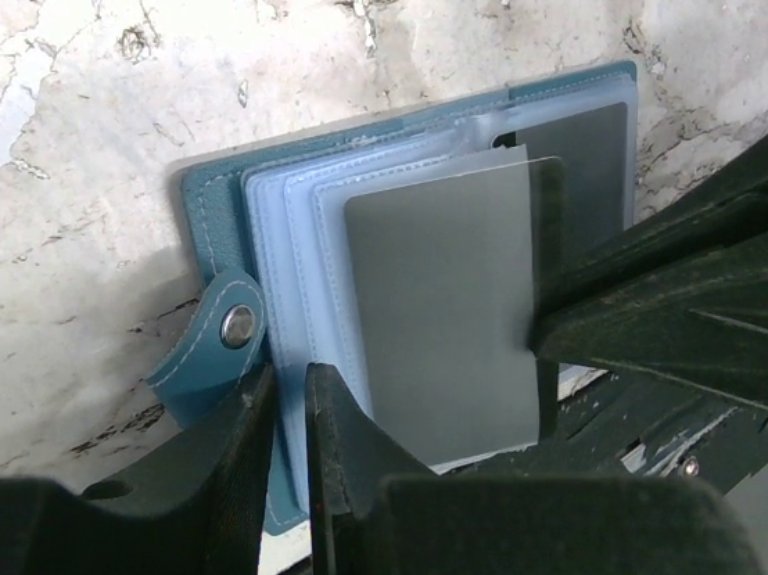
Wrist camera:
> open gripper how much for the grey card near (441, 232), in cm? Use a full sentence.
The span of the grey card near (441, 232) from edge to edge is 4.5 cm.
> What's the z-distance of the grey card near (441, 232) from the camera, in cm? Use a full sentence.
The range from the camera to the grey card near (441, 232) is 14.6 cm.
